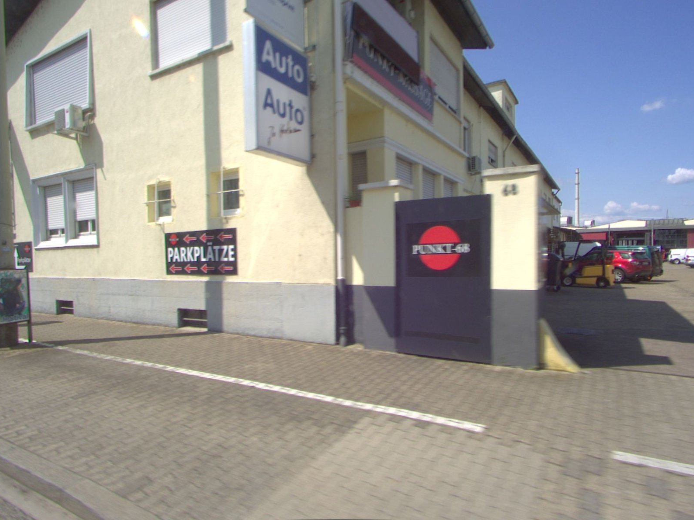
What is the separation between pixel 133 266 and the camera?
9126mm

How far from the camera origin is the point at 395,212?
5861 mm

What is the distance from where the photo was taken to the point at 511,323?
5096 mm

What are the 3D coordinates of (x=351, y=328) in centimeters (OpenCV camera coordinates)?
(7, 100, 645)

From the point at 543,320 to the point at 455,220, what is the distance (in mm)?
1589

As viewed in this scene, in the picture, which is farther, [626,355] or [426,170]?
[426,170]

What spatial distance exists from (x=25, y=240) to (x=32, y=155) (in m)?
2.26

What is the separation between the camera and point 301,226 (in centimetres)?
678

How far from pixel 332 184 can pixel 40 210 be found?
30.9ft

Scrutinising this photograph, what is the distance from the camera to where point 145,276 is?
29.2ft

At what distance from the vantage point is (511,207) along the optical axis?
5131 millimetres

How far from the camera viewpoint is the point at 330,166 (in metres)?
6.49

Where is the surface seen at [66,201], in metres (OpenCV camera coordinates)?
(-7.03, -1.41, 10.56)

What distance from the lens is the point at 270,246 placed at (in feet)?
23.3

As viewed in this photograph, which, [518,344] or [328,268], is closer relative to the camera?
[518,344]

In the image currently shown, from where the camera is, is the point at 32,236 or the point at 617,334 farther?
the point at 32,236

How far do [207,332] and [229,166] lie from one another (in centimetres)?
293

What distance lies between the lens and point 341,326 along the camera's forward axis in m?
6.40

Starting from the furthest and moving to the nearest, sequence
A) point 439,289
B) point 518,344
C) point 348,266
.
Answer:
point 348,266, point 439,289, point 518,344

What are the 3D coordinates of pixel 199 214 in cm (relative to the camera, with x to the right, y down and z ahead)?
(-279, -83, 800)

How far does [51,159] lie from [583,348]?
12.5 metres

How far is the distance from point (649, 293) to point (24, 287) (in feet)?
66.0

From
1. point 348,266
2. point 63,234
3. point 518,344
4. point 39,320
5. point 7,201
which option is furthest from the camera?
point 63,234
